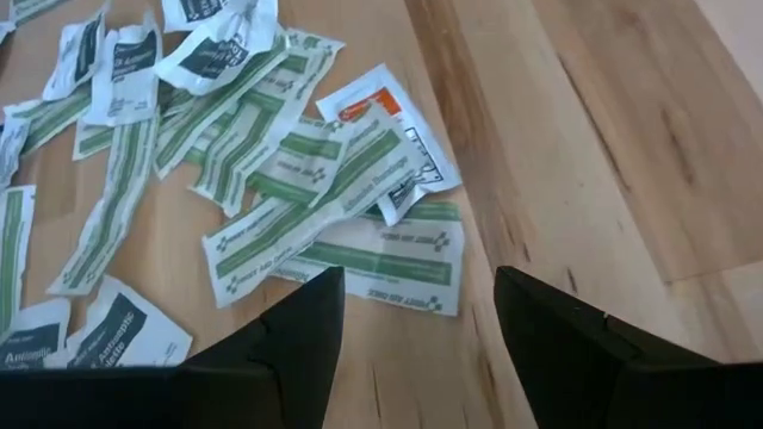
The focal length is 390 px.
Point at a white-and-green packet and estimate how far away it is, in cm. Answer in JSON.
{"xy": [128, 171], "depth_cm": 17.9}
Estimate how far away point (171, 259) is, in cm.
16.0
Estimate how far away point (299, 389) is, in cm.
6.9
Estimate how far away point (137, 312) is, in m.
0.156
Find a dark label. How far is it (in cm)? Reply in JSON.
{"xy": [104, 346], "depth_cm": 15.5}
